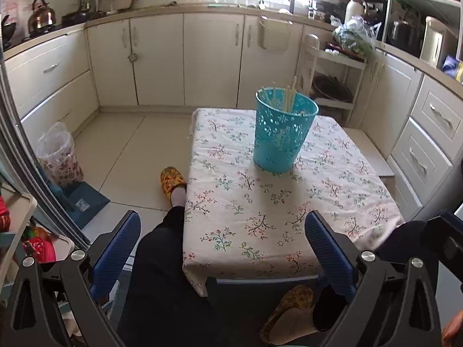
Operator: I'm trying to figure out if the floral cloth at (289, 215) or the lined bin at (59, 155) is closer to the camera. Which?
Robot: The floral cloth sits closer.
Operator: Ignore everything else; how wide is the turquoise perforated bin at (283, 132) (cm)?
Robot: My estimate is 11.3 centimeters.
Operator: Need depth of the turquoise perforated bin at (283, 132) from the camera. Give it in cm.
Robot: About 37.9 centimeters from the camera.
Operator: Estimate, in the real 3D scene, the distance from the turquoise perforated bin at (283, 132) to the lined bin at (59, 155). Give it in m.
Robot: It's about 0.944 meters.
